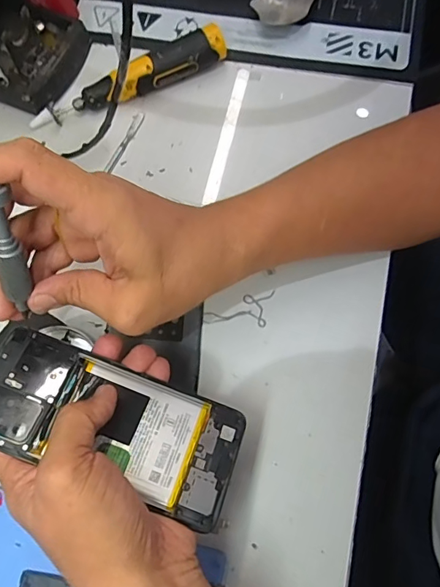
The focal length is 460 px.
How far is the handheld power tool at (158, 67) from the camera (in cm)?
41.8
